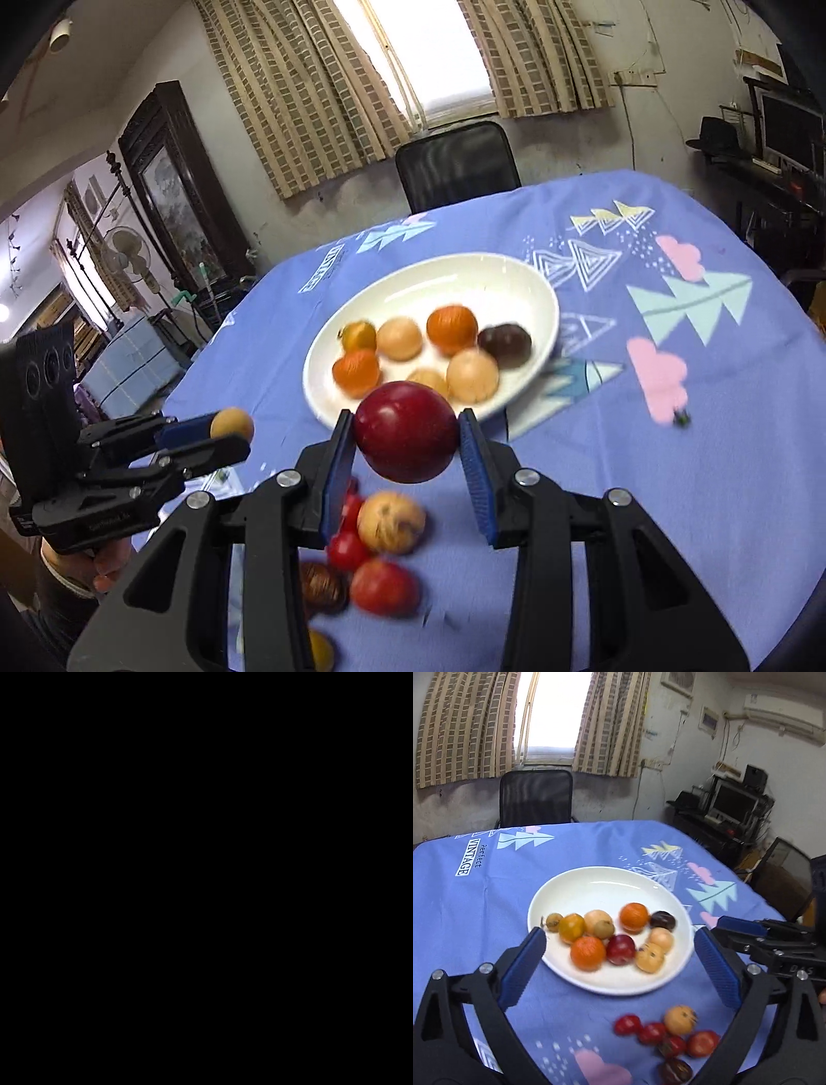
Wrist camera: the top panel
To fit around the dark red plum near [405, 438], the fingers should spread 4 cm.
